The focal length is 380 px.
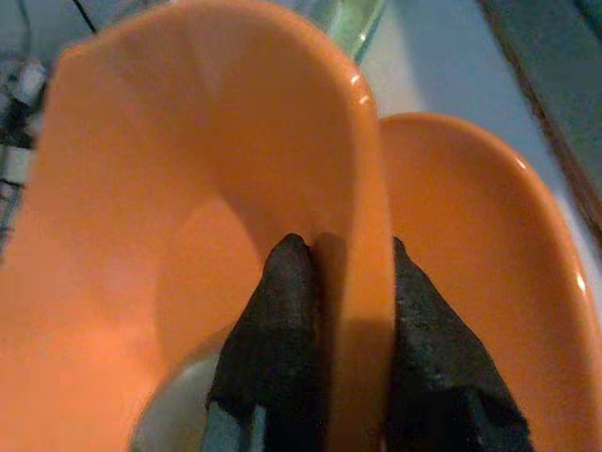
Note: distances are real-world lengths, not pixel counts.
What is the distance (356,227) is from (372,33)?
0.17 metres

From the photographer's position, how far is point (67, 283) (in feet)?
0.53

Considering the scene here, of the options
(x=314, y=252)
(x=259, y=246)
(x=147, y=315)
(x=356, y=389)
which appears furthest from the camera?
(x=147, y=315)

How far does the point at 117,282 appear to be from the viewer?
0.17 m

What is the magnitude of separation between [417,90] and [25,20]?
51.7 centimetres

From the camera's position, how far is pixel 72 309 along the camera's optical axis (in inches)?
6.39

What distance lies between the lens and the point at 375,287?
61mm

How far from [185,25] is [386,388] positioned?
101 mm

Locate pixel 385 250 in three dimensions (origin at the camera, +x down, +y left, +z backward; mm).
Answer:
(4, -13, -61)

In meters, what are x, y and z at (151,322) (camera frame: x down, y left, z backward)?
(0.040, 0.063, -0.159)

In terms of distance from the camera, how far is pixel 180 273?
0.15 m

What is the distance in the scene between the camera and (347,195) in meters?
0.07

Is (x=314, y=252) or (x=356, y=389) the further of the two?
(x=314, y=252)

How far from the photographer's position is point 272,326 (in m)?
0.06

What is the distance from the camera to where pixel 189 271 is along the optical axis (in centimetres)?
15.1

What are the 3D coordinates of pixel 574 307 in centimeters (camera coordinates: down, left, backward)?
(1.9, -6.3, -8.8)

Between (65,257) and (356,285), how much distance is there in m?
0.15

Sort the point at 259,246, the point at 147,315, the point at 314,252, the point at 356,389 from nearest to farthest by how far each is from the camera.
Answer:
1. the point at 356,389
2. the point at 314,252
3. the point at 259,246
4. the point at 147,315

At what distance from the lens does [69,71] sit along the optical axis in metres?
0.13

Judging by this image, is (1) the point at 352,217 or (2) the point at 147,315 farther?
(2) the point at 147,315

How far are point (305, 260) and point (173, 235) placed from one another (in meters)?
0.10

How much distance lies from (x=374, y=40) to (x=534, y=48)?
0.277 ft

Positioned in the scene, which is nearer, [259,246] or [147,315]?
[259,246]
